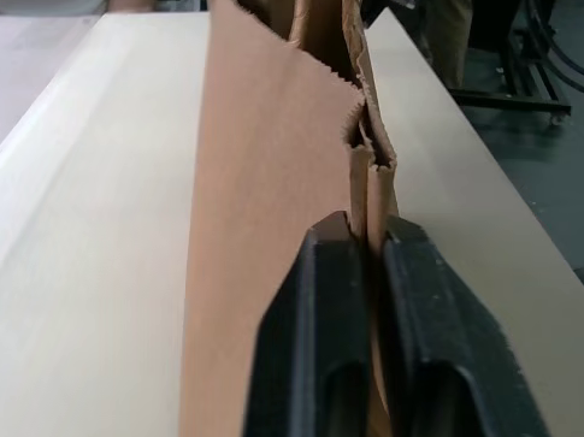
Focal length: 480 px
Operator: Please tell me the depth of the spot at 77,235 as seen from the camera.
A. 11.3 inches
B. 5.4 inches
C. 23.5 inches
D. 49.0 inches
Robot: A
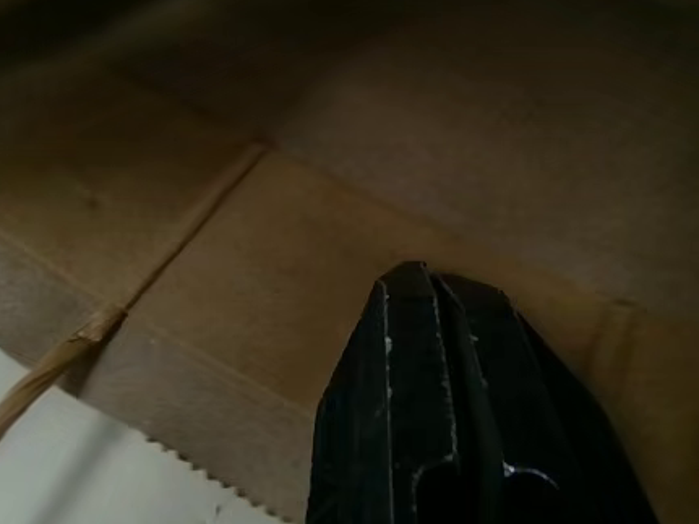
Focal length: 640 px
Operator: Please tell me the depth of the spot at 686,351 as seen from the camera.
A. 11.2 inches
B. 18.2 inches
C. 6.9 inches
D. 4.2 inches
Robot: D
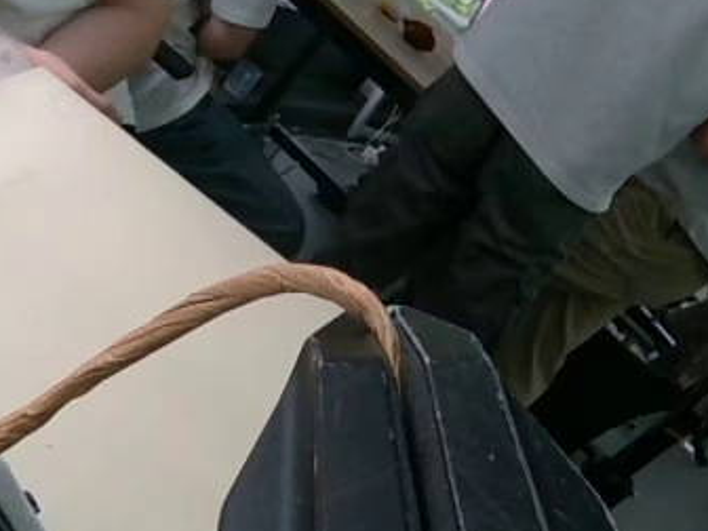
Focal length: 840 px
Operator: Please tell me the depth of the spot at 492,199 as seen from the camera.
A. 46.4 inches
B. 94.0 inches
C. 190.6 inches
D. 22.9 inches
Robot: A
